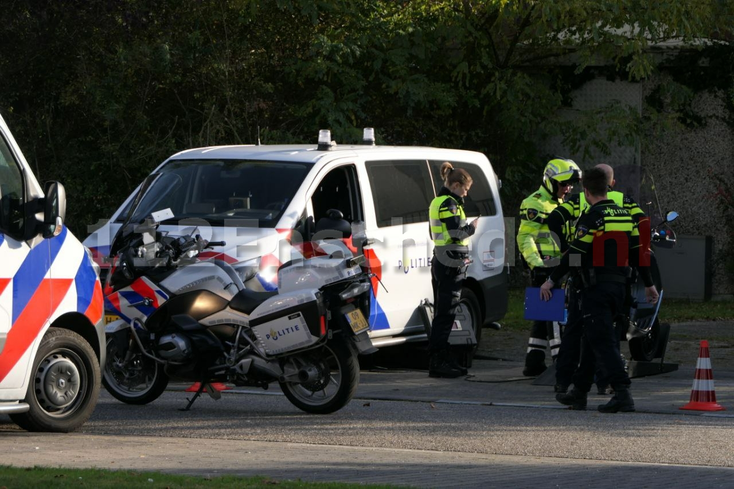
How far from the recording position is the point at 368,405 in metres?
19.6

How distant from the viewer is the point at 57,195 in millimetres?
15766

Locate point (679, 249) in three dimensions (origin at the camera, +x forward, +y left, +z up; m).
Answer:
(40.16, -5.04, -0.08)

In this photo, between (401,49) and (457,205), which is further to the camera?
(401,49)

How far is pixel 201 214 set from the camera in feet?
71.1

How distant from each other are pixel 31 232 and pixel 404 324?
842 cm

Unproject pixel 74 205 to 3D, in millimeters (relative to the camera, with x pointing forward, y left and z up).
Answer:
(37812, 4440, 591)

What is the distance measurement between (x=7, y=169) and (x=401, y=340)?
8.30 m

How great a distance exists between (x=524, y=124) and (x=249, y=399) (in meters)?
19.6

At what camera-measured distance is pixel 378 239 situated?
2312cm

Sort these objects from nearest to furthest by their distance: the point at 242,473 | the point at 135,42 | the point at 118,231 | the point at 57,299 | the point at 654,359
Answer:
1. the point at 242,473
2. the point at 57,299
3. the point at 118,231
4. the point at 654,359
5. the point at 135,42

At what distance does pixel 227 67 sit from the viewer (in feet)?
122

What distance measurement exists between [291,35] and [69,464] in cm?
2523

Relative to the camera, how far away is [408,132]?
134ft

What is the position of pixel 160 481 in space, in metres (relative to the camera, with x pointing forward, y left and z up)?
(12.50, 1.04, -1.19)

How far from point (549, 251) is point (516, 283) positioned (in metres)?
20.5

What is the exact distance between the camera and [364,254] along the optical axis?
885 inches

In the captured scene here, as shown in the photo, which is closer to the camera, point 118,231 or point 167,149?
point 118,231

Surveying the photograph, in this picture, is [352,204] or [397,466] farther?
[352,204]

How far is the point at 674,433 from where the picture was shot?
1691 cm

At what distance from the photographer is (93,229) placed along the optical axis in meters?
24.6

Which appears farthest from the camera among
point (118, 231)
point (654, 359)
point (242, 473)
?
point (654, 359)

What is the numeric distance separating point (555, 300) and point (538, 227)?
1097mm
